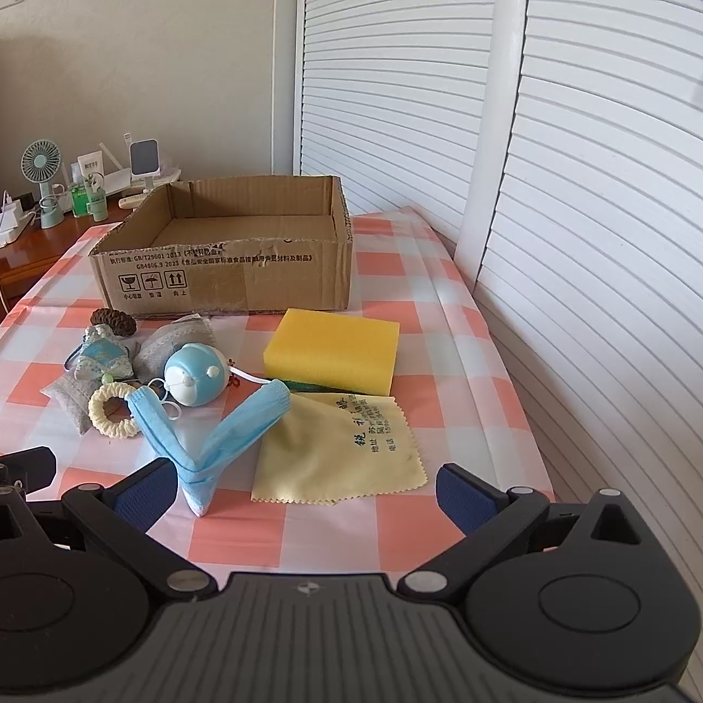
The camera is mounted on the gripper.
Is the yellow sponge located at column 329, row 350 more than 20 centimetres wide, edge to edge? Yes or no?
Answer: No.
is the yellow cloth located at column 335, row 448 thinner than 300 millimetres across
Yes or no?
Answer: Yes.
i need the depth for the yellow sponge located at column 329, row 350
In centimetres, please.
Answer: Around 30.8 centimetres.
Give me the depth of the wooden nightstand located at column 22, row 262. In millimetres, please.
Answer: Around 631 millimetres.
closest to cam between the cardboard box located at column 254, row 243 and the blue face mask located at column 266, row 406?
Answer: The blue face mask.
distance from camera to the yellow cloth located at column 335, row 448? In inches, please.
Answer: Around 10.5 inches.
